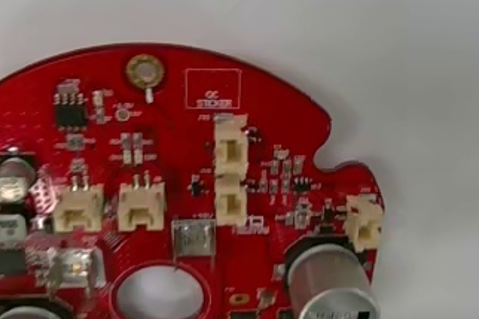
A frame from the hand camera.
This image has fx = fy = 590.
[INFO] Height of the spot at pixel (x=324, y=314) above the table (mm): 25
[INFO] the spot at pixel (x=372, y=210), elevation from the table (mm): 15
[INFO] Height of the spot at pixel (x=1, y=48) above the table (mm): 0
